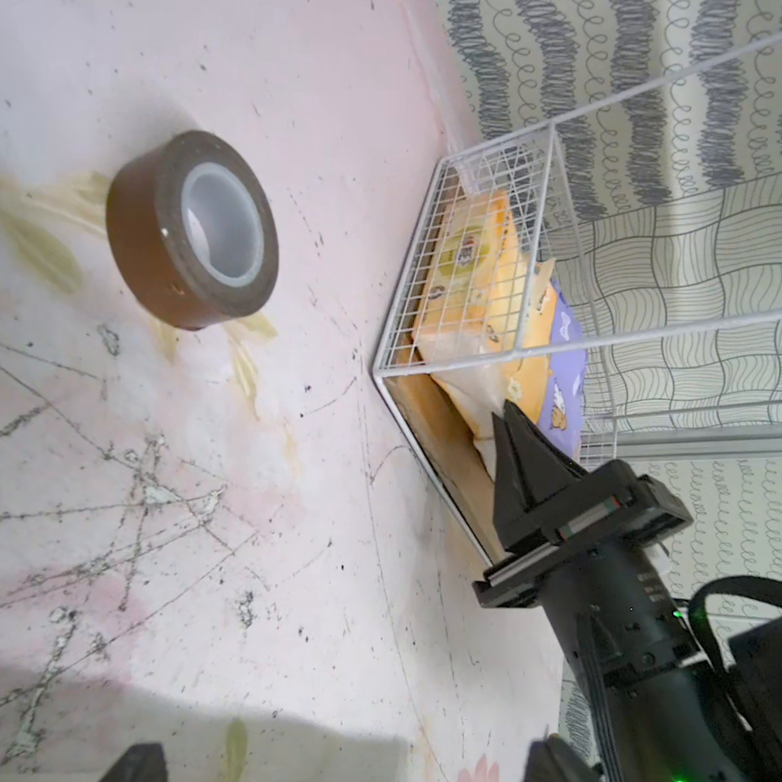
How wide does the hand have to open to take the brown tape roll? roughly 0.058 m
Work out how far the brown tape roll is from the camera's viewpoint. roughly 0.186 m
